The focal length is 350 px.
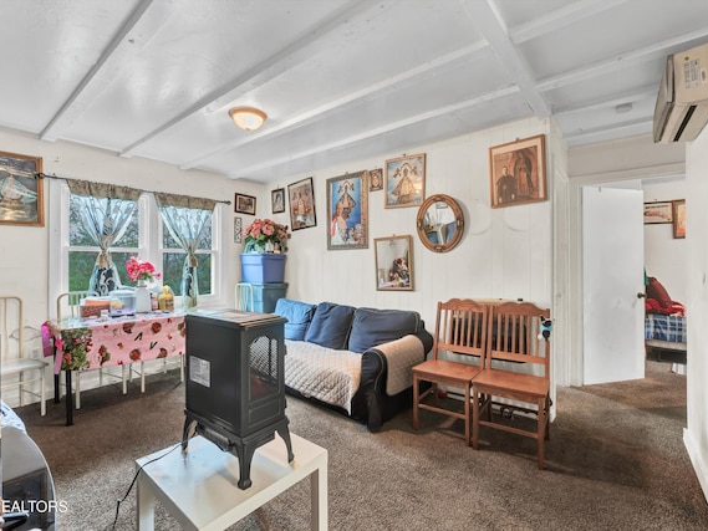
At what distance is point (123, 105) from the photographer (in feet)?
8.28

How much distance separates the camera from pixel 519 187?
2.78m

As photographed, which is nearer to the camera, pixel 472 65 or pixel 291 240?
pixel 472 65

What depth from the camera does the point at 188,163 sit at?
153 inches

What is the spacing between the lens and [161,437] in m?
2.47

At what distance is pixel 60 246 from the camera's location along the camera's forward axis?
10.7 feet

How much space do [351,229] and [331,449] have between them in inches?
87.7

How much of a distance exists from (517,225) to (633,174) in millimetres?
1357

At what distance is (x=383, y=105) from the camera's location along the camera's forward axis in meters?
2.55

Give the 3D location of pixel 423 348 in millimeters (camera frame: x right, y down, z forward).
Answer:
(611, 730, 3048)

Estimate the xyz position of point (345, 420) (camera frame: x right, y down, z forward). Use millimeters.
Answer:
(-68, 1228, 2746)

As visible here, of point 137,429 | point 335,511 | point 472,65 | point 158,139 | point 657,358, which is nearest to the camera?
point 335,511

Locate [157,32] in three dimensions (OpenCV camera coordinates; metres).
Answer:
(-0.98, -1.16, 1.73)

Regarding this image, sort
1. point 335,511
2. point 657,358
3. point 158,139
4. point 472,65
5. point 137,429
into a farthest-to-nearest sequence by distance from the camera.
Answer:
point 657,358, point 158,139, point 137,429, point 472,65, point 335,511

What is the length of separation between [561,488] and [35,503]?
92.5 inches

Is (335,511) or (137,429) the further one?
(137,429)

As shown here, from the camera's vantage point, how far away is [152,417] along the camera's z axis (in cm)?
280

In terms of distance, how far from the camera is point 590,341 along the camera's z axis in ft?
11.6

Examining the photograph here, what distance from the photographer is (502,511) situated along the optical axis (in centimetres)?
173

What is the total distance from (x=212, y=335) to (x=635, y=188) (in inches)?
175

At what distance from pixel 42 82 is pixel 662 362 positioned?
6.61 meters

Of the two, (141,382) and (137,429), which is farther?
(141,382)

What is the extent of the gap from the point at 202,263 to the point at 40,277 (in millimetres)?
1517
